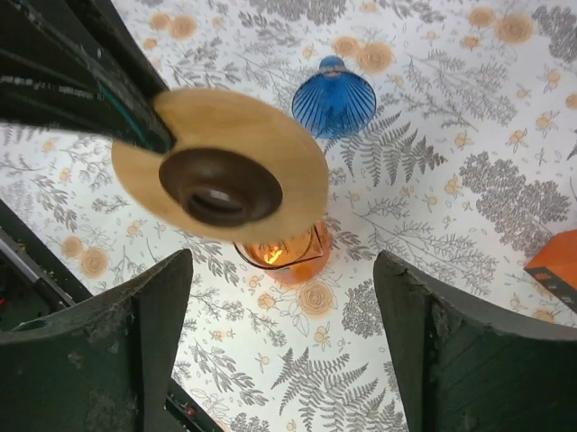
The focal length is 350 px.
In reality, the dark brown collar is 6.6 cm wide.
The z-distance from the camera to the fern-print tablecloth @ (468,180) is 40.6 cm.
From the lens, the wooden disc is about 16.6 cm away.
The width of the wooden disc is 11.4 cm.
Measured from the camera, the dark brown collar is 17.5 cm away.
